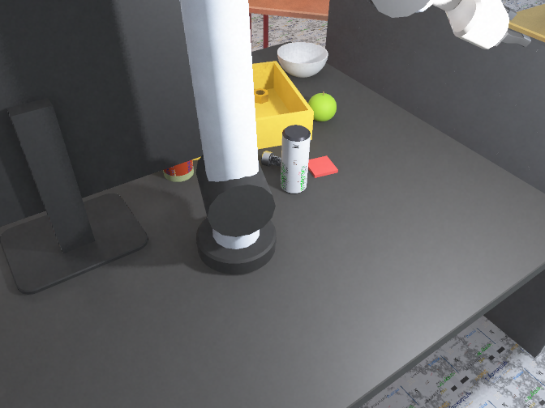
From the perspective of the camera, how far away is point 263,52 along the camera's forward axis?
149.2cm

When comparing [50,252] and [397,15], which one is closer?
[397,15]

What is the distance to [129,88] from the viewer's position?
30.79 inches

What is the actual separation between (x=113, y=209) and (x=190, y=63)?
16.13 inches

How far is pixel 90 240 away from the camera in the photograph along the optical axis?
0.875 m

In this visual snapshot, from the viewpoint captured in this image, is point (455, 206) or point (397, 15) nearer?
point (397, 15)

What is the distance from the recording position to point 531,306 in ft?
4.434

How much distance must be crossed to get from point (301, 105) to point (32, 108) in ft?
1.977

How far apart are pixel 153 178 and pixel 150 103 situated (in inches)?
9.67

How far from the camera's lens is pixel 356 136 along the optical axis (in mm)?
1162

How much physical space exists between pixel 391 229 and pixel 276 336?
318mm

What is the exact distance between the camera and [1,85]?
676mm

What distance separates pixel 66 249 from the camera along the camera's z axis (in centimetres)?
85.7

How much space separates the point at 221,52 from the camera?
60.6 cm

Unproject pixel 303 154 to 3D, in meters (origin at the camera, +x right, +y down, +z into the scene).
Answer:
(0.059, -0.094, 0.937)

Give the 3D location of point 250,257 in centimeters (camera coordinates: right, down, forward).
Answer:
(-3.7, 8.9, 82.3)
